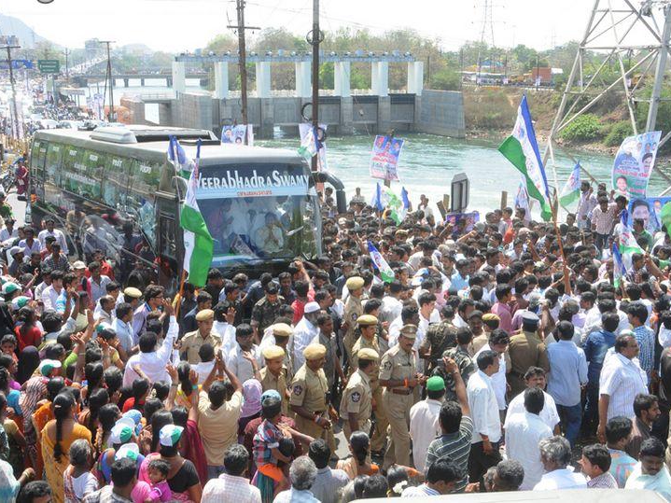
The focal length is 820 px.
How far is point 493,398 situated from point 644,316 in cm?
183

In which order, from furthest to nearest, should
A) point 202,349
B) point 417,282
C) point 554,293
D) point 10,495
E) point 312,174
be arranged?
point 312,174 → point 417,282 → point 554,293 → point 202,349 → point 10,495

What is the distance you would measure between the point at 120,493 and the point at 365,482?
4.47ft

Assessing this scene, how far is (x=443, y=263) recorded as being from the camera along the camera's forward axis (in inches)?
384

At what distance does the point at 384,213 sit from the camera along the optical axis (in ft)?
53.4

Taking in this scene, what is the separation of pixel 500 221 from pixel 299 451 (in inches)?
359

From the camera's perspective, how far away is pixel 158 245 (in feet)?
35.5

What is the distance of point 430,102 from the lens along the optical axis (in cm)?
7882

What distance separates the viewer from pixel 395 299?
827cm

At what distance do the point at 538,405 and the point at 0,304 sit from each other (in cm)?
518

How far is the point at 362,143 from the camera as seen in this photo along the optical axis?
220 ft

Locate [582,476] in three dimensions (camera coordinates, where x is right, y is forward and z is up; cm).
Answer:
(144, 474, -131)

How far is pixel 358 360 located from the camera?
6284mm

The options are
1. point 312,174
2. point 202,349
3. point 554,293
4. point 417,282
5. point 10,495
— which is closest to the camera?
point 10,495

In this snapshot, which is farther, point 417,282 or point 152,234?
point 152,234

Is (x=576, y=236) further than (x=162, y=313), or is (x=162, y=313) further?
(x=576, y=236)

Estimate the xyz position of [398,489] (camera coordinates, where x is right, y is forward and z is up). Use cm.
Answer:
(36, 462, -135)

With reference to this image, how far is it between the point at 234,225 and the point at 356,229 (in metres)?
3.12

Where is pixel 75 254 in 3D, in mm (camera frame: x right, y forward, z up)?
(-4726, 14843, -51)

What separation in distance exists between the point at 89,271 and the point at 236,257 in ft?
5.85

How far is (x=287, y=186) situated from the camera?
10.6 meters

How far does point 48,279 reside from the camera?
30.7ft

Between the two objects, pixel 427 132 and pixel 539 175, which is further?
pixel 427 132
